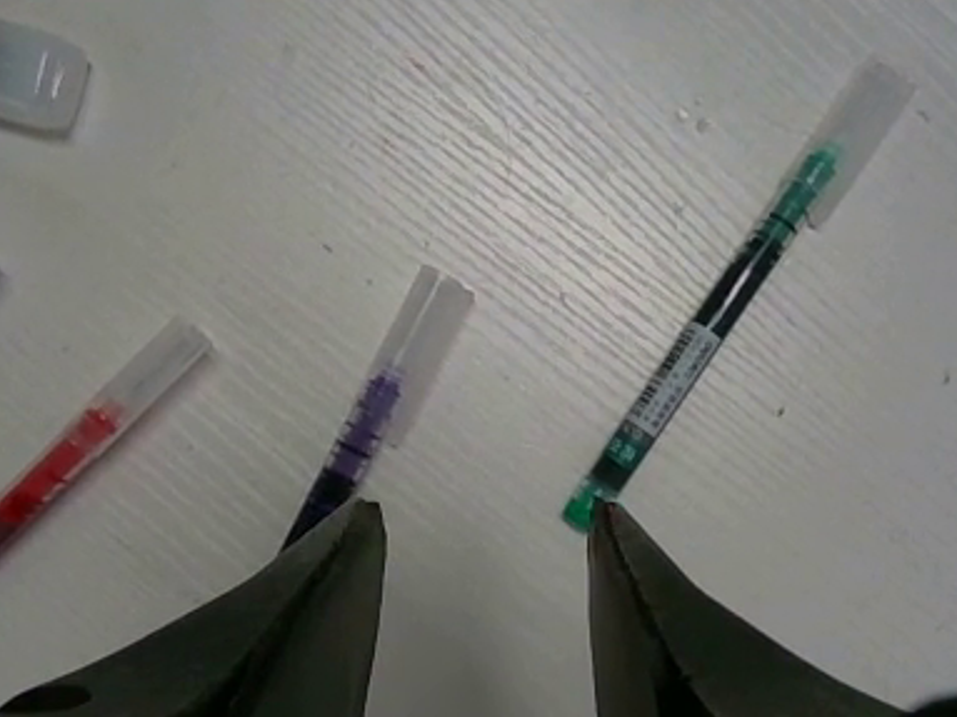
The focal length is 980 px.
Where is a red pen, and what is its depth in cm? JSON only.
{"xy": [178, 351], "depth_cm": 24.2}
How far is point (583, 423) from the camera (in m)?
0.25
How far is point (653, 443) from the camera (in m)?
0.25
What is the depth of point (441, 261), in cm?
25.0
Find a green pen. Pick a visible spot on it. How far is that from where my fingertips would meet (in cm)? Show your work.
Where the fingertips would meet: at (483, 526), depth ≈ 14.9 cm
Green pen: at (878, 96), depth ≈ 25.2 cm
Forward = object depth - fingertip depth = 25.2 - 14.9 = 10.3 cm
Right of the fingertips ≈ 9.8 cm
Down from the fingertips ≈ -10.0 cm
Straight-line distance = √(forward² + right² + down²) = √(10.3² + 9.8² + (-10.0)²) = 17.4 cm
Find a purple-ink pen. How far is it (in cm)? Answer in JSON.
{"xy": [416, 346], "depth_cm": 24.9}
